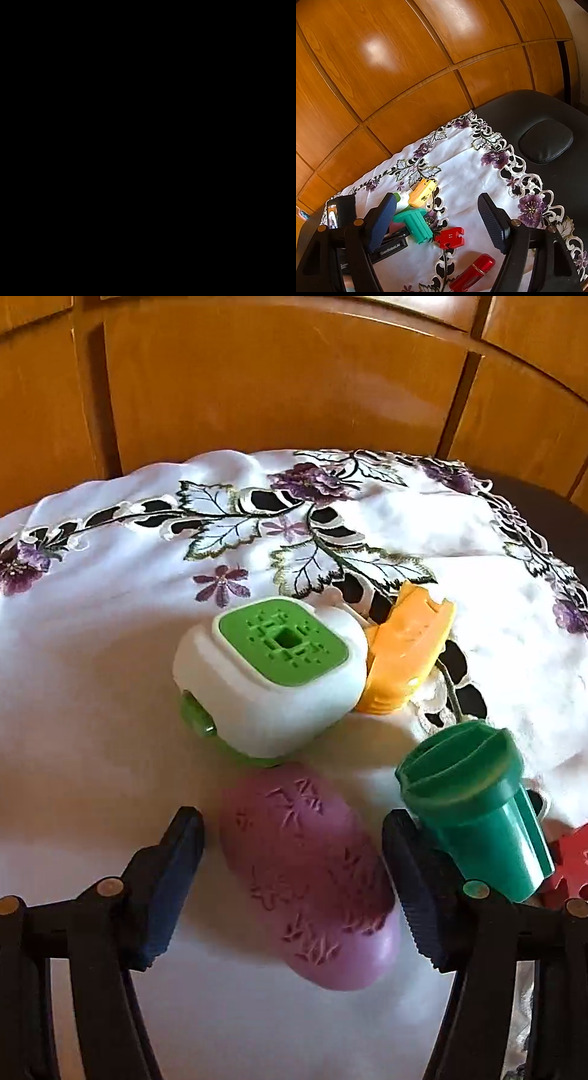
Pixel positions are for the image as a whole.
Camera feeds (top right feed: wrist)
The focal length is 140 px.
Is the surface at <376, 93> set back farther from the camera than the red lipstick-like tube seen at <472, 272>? Yes
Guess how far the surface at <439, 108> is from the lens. 49.9 centimetres
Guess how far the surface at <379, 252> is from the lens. 12.5 centimetres
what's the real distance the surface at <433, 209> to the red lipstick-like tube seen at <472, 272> 15.3 centimetres
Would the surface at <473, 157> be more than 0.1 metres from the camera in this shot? Yes
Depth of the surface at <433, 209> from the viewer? 25.4 centimetres
